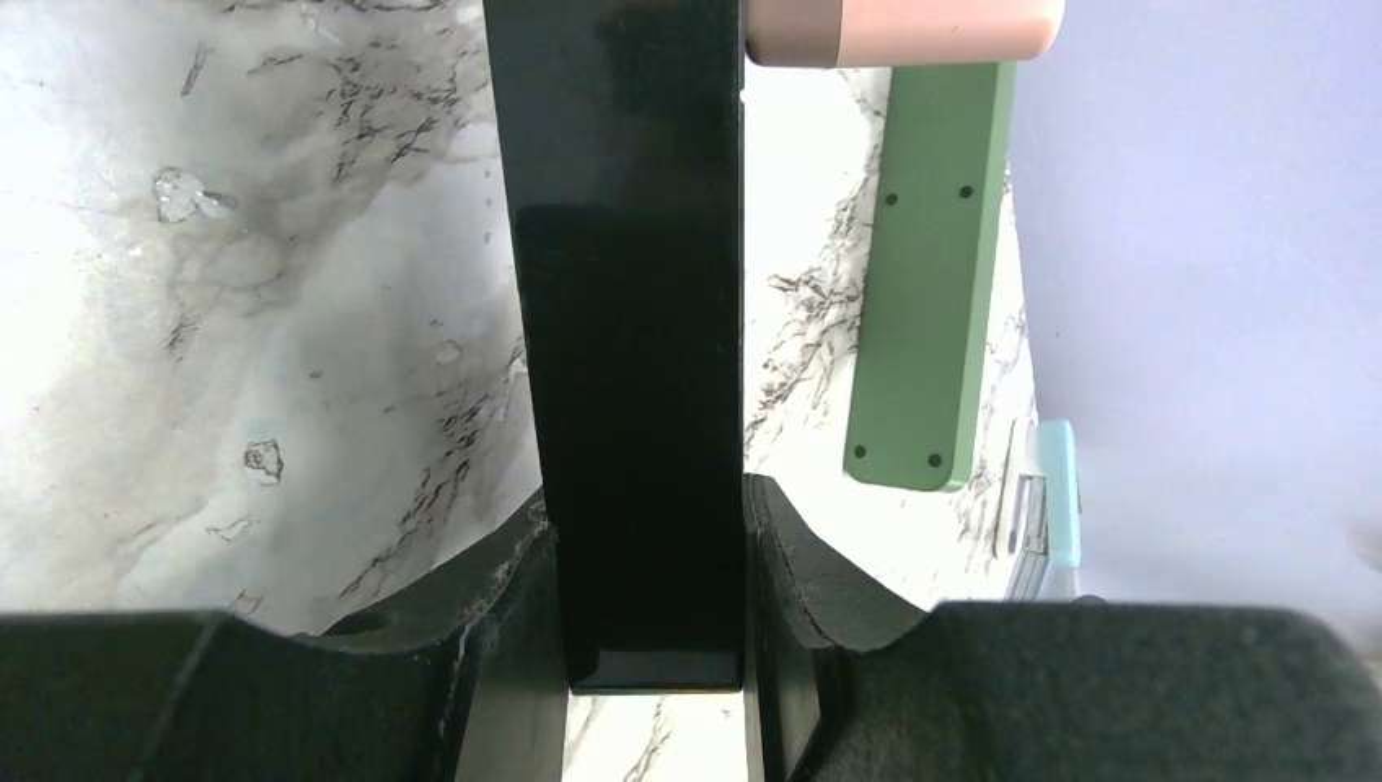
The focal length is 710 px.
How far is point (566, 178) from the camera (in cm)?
9.1
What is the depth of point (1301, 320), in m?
0.474
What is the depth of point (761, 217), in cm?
24.3
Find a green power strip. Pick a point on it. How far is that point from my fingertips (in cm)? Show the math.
Where the fingertips would meet: at (663, 489), depth ≈ 14.9 cm
Green power strip: at (928, 284), depth ≈ 29.3 cm
Ahead = object depth - fingertip depth = 29.3 - 14.9 = 14.4 cm
Right of the fingertips ≈ 10.3 cm
Down from the fingertips ≈ -6.7 cm
Straight-line distance = sqrt(ahead^2 + right^2 + down^2) = sqrt(14.4^2 + 10.3^2 + (-6.7)^2) = 18.9 cm
